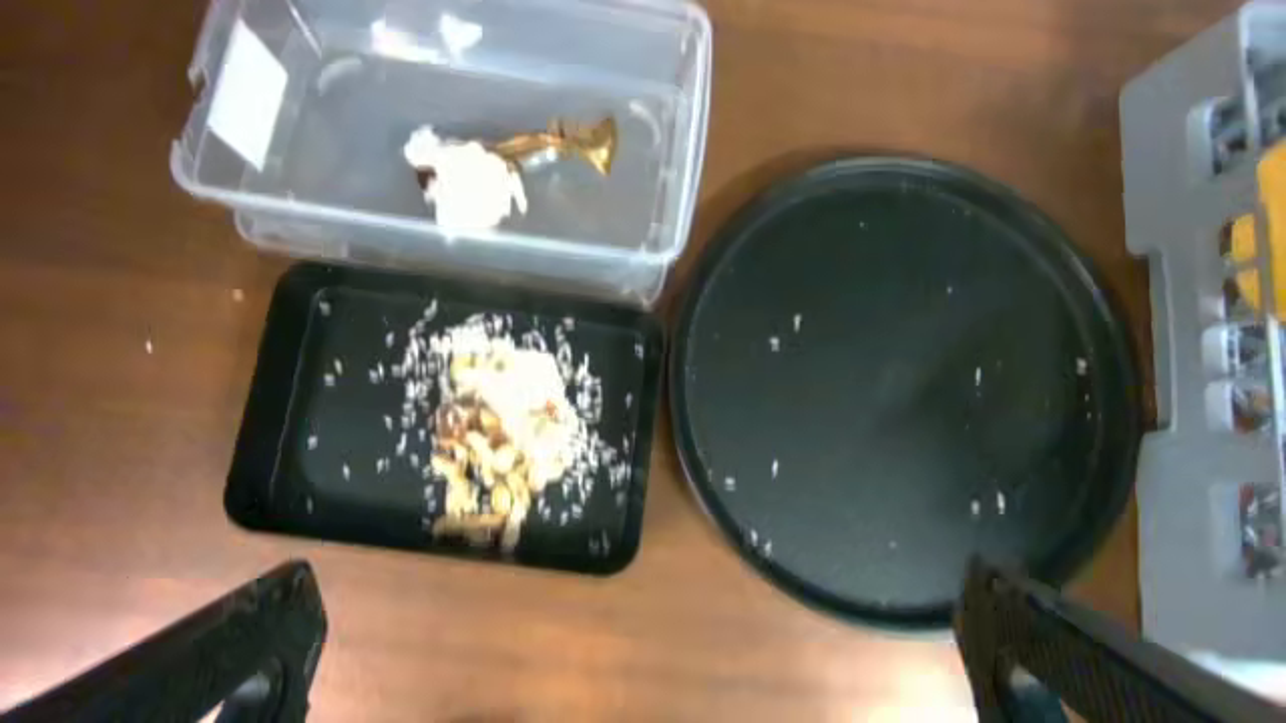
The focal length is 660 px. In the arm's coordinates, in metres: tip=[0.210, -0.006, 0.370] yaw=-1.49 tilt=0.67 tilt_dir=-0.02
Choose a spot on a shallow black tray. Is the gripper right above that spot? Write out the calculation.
Shallow black tray: at (282, 434)
Going straight down, the gripper lands at: (599, 520)
Gap right in the image ≈ -0.224 m
Gap up in the image ≈ 0.056 m
Image right, in the arm's axes = (cos(yaw), sin(yaw)) = (cos(-1.49), sin(-1.49)) = (0.081, -0.997)
Image up, in the arm's axes = (-sin(yaw), cos(yaw)) = (0.997, 0.081)
Move = gap right × image right + gap up × image up = -0.224 × (0.081, -0.997) + 0.056 × (0.997, 0.081) = (0.038, 0.228) m
Target = tip + move = (0.210, -0.006) + (0.038, 0.228) = (0.248, 0.222) m
Distance to move = √(0.038² + 0.228²) = 0.231 m
Lined up (within 0.02 m)? 0.231 ≥ 0.02, so no
